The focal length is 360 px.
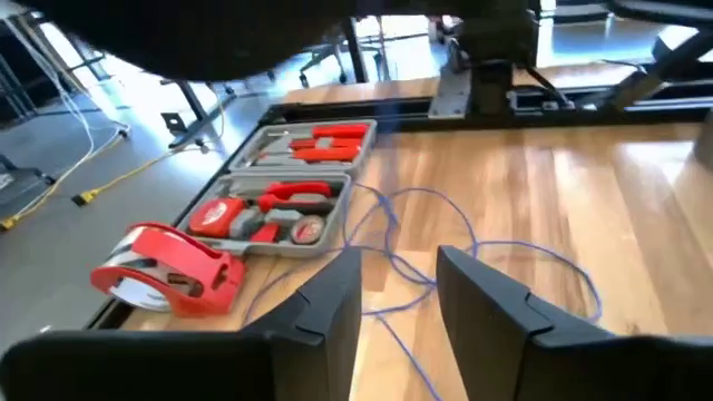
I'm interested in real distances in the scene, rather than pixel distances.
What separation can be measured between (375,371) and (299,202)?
22.6cm

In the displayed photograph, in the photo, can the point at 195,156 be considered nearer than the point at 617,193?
No

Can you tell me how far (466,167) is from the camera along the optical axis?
462mm

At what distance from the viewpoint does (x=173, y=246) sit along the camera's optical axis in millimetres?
349

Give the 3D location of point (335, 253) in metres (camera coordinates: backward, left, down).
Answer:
(-0.397, 0.026, 0.054)

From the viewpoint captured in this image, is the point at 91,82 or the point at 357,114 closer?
the point at 357,114

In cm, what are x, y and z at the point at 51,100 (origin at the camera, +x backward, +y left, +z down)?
(-396.6, 342.7, -114.9)

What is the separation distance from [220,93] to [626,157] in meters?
3.51

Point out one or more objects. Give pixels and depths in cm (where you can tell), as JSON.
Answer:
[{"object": "red tape dispenser", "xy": [167, 267], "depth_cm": 34.3}, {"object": "table", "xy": [447, 241]}, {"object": "grey tool tray", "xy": [343, 212], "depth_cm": 43.3}]

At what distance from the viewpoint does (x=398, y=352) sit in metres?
0.30

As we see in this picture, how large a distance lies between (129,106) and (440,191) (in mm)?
4244

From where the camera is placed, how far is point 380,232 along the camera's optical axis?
0.41 m

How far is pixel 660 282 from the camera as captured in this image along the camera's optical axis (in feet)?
0.96

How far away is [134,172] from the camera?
2581mm

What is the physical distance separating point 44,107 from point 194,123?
7.757 ft

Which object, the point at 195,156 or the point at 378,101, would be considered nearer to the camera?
the point at 378,101

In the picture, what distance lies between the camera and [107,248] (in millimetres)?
1940

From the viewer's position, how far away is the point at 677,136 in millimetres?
417
